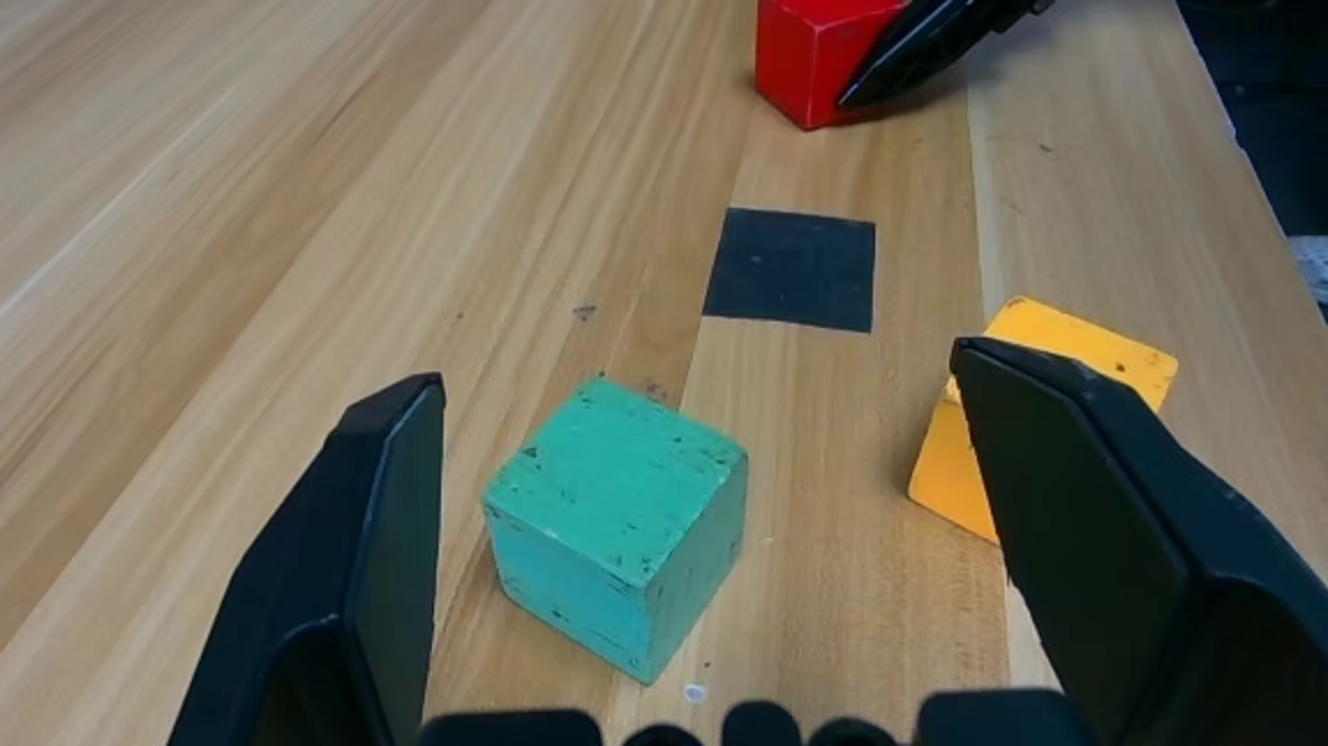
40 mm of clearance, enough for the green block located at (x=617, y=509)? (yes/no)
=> no
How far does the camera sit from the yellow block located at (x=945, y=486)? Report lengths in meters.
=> 0.209 m
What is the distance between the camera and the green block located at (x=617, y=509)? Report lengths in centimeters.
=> 17.7 cm
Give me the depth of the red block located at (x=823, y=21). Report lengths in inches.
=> 12.5 in
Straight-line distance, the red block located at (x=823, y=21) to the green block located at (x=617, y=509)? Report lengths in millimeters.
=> 216 mm
